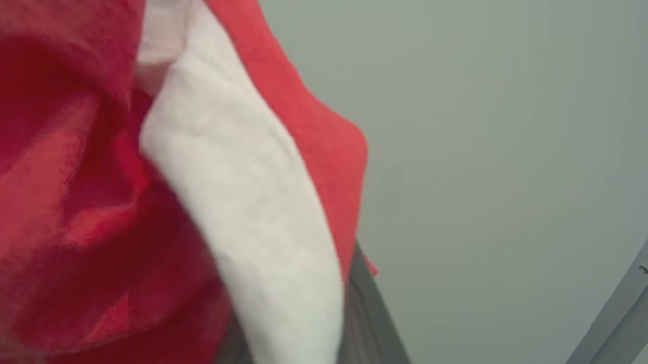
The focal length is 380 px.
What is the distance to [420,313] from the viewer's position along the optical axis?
24.69 inches

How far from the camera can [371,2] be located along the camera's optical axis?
491 mm

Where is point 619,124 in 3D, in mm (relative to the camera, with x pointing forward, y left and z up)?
(482, -373, 73)

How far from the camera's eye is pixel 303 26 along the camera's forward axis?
51.9 cm

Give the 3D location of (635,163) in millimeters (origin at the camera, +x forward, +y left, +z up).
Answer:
(493, -399, 25)

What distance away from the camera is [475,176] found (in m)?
0.54

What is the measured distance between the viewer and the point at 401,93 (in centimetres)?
52.5

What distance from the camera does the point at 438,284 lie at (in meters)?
0.60

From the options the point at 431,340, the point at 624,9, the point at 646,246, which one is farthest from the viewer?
the point at 431,340

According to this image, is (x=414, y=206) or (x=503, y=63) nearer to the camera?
(x=503, y=63)

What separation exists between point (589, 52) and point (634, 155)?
5.74 inches

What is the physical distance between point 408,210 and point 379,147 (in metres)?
0.11

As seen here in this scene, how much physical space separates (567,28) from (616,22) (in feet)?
0.17

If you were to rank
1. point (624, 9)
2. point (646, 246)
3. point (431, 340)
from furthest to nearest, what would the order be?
point (431, 340) > point (646, 246) > point (624, 9)

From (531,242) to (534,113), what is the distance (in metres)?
0.19

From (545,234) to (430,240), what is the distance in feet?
0.51

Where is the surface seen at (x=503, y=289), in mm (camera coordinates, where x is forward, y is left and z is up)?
(584, -270, -161)

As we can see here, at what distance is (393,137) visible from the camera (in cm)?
54.8

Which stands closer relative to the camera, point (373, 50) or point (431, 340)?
point (373, 50)

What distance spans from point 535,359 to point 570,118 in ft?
1.24

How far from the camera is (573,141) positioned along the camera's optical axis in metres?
0.50

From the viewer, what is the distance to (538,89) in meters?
0.49

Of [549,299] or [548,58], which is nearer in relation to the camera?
[548,58]
